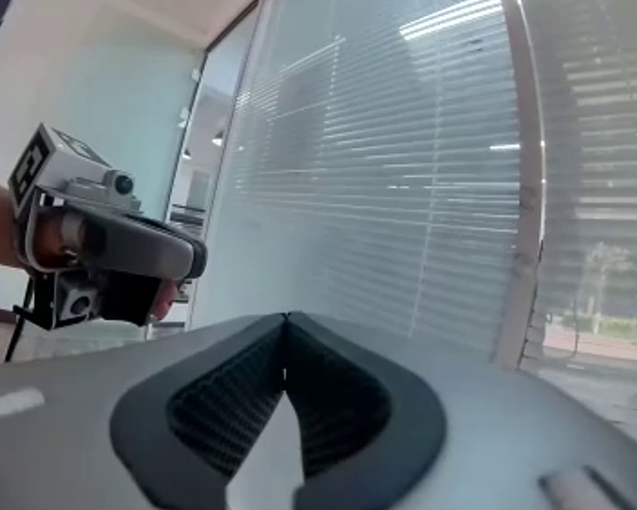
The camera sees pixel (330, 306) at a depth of 63.0 centimeters.
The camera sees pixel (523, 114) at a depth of 33.7 centimeters.
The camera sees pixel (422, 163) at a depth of 48.1 centimeters.
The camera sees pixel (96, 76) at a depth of 116.8 centimeters.
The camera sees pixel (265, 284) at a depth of 80.5 centimeters.
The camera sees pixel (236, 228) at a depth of 94.0 centimeters.
